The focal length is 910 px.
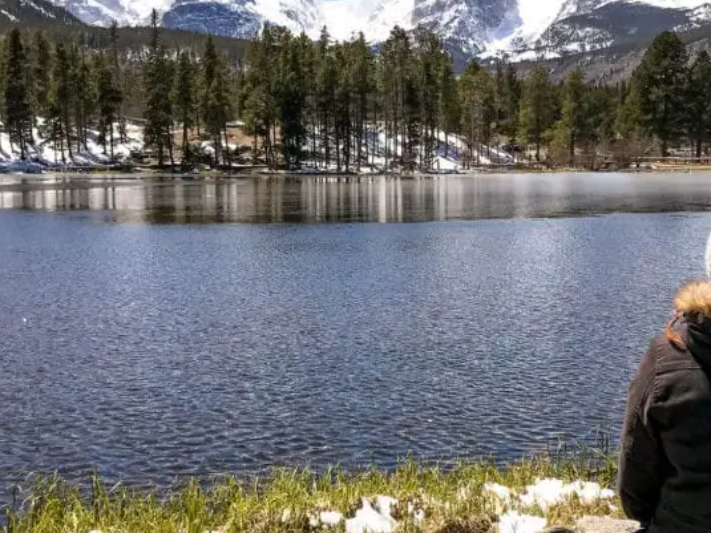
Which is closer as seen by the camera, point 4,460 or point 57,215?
point 4,460

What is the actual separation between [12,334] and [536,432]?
1626 centimetres

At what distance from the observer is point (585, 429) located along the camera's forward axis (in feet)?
55.7

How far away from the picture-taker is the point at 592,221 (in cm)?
5698

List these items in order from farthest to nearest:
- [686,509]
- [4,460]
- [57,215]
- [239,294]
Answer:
[57,215], [239,294], [4,460], [686,509]

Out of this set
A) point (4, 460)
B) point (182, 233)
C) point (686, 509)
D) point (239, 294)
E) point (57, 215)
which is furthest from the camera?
point (57, 215)

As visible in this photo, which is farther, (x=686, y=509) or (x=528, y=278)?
(x=528, y=278)

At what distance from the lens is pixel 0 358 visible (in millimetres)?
23979

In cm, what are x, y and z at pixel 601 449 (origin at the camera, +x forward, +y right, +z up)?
(1583, 435, -325)

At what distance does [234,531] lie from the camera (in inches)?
425

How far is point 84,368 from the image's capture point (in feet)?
74.8

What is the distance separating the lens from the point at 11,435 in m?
18.0

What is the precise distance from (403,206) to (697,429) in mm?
69626

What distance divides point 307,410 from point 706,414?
611 inches

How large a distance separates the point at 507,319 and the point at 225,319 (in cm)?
862

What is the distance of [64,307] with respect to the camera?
31.1 metres

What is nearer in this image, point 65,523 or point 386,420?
point 65,523

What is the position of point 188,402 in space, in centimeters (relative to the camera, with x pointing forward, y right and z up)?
(1970, -348, -285)

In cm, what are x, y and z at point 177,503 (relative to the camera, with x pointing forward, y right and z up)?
(1367, -256, -345)

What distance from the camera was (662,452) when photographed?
407cm

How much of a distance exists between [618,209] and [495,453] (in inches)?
2102

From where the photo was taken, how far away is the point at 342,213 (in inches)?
2635

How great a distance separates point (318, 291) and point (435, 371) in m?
12.1
